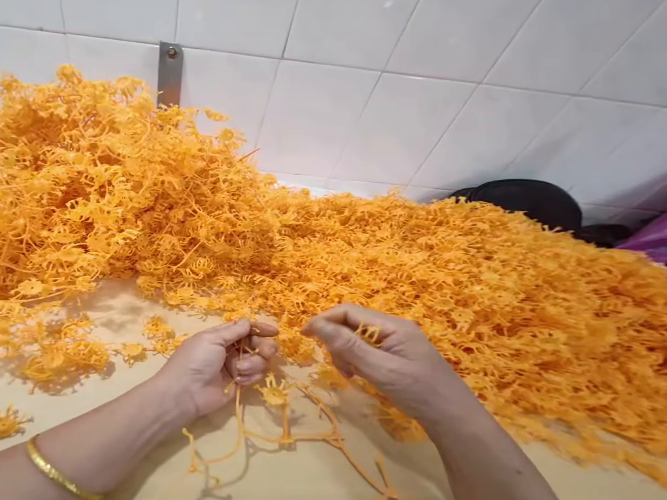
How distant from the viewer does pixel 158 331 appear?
0.857 feet

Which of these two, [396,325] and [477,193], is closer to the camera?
[396,325]

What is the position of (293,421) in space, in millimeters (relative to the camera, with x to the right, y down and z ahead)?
(-28, 186, 254)

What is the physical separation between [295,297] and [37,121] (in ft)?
1.21

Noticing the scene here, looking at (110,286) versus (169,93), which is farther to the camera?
(169,93)

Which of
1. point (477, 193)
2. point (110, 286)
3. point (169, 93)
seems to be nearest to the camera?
point (110, 286)

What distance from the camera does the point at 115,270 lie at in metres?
0.29

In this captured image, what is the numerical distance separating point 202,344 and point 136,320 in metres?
0.11

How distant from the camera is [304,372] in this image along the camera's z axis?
30.5cm

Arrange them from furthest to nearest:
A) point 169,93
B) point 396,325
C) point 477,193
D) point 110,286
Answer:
point 477,193
point 169,93
point 110,286
point 396,325

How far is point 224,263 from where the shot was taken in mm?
367

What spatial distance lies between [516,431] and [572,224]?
52.0 centimetres

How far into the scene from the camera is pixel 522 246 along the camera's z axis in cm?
47.1

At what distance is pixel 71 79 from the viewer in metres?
0.25

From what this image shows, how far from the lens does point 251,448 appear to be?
0.22 m

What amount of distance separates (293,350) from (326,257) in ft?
0.48

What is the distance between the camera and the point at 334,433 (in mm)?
259

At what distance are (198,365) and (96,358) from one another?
9.2 centimetres

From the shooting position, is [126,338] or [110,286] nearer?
[126,338]

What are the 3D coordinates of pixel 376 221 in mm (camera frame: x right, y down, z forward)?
(56, -54, 535)

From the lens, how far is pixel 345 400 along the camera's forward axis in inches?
11.65

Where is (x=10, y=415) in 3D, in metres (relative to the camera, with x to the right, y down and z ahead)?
(-0.215, 0.157, 0.144)

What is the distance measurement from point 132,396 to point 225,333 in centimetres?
9.1
